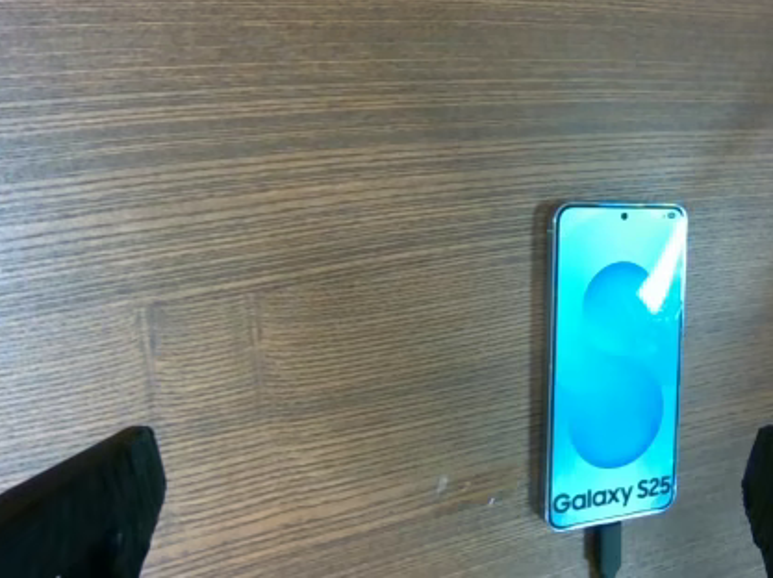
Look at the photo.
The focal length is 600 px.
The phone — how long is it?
I'd put the phone at 14.3 cm.
